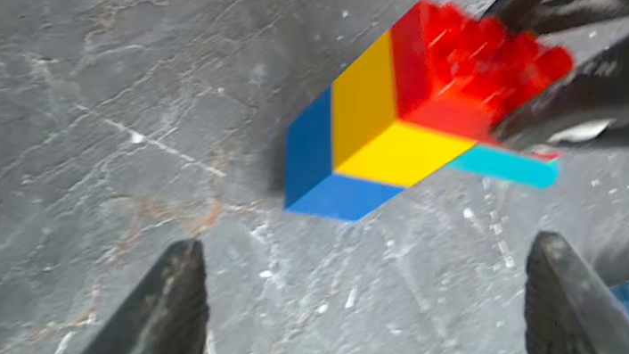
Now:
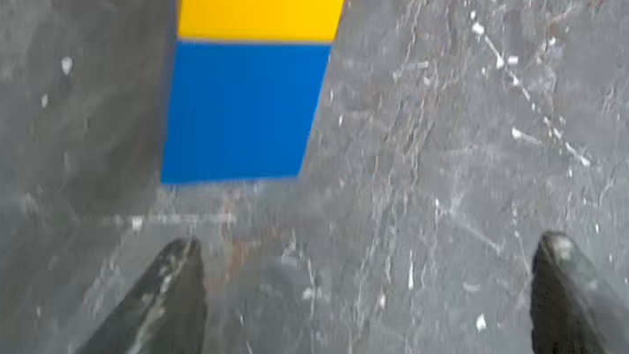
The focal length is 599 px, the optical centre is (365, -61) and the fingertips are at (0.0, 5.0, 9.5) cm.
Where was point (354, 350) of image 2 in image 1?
[288, 341]
